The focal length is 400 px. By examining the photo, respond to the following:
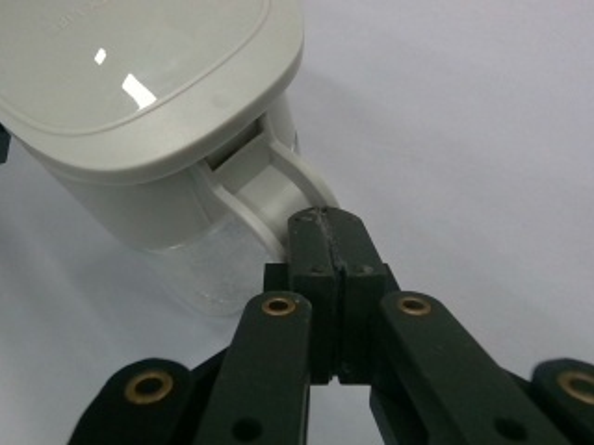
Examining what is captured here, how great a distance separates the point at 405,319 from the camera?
0.229 feet

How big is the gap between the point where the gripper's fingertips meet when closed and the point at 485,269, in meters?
0.094

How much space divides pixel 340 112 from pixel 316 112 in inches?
0.56

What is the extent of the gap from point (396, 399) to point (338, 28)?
0.864ft

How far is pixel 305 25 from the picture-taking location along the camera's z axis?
0.933 feet

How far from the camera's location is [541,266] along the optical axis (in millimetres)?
168

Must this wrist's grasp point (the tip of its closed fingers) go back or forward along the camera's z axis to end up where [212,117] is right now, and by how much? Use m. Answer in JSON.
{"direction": "back", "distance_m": 0.023}

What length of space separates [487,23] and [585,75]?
0.068 meters

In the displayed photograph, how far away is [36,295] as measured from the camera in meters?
0.199

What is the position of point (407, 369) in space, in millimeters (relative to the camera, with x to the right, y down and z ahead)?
(17, 23, 62)

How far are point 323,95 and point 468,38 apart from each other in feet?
0.320

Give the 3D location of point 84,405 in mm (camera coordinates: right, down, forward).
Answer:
(-90, 77, 167)

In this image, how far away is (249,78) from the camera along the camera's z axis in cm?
9.3

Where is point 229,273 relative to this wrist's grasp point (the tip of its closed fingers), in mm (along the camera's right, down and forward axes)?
(-31, 10, 32)

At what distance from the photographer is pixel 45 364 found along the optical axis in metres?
0.179

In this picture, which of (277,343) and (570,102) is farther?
(570,102)

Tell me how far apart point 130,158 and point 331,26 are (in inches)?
9.25

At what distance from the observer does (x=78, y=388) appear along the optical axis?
0.171 metres

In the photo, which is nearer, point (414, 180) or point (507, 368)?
point (507, 368)

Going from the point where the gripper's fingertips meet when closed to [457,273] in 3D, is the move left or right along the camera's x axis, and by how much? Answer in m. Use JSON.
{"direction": "right", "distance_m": 0.062}

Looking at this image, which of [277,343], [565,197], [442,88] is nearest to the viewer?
[277,343]

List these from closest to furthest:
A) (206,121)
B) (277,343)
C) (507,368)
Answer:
(277,343) < (206,121) < (507,368)

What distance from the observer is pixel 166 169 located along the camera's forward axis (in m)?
0.089

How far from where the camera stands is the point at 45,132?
0.300ft

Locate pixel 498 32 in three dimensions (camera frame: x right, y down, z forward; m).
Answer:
(0.123, -0.117, 0.248)

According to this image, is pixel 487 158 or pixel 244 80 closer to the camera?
pixel 244 80

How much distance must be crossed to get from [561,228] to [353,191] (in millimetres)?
92
